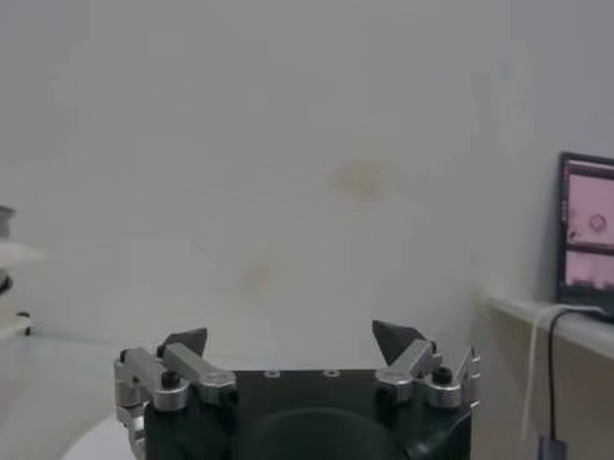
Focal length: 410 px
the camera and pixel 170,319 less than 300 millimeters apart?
no
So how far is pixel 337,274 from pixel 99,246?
396 millimeters
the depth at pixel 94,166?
655 millimeters
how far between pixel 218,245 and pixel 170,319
146 millimeters
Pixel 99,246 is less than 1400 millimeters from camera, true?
yes
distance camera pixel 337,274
703 millimeters
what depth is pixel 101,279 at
647 millimeters
